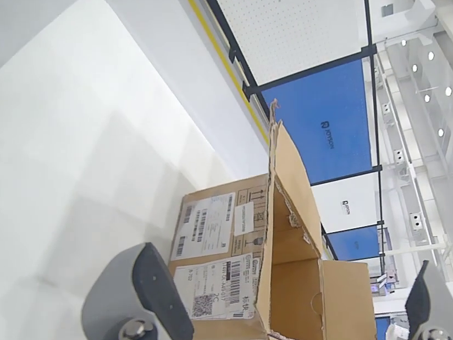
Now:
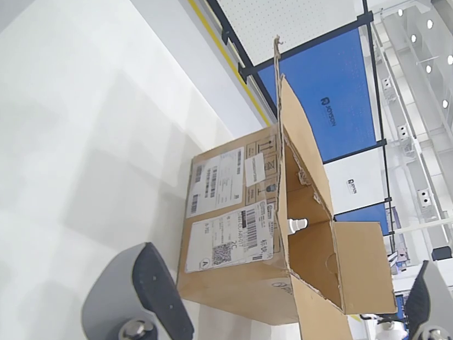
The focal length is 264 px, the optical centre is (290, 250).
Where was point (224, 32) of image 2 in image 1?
[231, 51]
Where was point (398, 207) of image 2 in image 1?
[390, 228]
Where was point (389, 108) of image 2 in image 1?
[387, 131]
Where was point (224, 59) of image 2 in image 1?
[229, 77]
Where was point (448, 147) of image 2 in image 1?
[442, 174]
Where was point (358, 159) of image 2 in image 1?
[353, 181]
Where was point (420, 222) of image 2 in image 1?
[410, 245]
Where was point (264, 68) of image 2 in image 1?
[268, 88]
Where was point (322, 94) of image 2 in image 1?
[322, 118]
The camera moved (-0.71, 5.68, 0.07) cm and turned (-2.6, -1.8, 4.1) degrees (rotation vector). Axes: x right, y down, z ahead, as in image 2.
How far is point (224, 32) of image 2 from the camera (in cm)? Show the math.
In image 1: (231, 51)
Lens distortion: too large to triangulate
Estimated depth ≈ 199.8 cm
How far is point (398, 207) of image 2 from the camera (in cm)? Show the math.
In image 1: (390, 228)
Lens distortion: small
Corrected for the turn = (390, 228) rotated by (2.6, 1.8, -4.1) degrees = (398, 208)
Shift in y = 208 − 207 = 1 px, too small to triangulate
Estimated depth ≈ 608.9 cm
